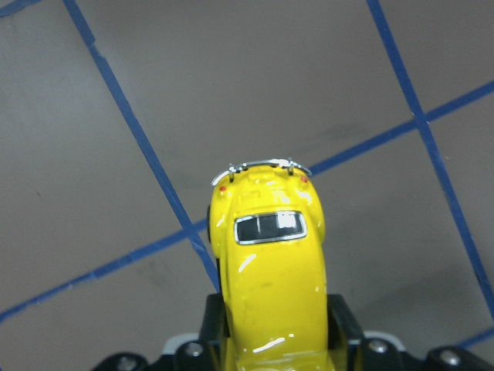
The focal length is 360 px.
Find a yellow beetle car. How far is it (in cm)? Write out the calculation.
Position in the image: (266, 228)
Edges: (219, 266), (323, 263)
Apparent span = √((323 − 219)² + (266 − 263)²) = 104 px
Real span ≈ 4.1 cm
Depth = focal length × real span ÷ apparent span = 360 × 4.1 ÷ 104 = 14.2 cm
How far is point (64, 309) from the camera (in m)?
0.349
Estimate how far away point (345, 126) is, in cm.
33.1
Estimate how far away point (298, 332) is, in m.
0.135
